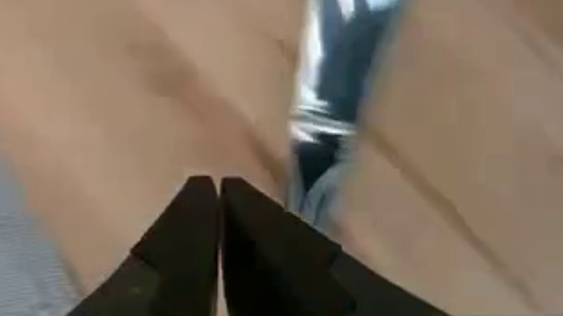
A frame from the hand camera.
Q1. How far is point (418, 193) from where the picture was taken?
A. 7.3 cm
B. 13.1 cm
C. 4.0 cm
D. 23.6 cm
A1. B

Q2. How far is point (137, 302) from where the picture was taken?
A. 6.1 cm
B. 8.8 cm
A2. A

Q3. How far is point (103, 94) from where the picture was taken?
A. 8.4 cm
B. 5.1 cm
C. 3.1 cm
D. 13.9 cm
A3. D

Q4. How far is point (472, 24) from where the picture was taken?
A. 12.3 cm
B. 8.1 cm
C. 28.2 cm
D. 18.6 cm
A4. A

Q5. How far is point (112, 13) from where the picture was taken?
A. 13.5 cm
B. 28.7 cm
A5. A

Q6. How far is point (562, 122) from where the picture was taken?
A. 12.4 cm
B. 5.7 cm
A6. A

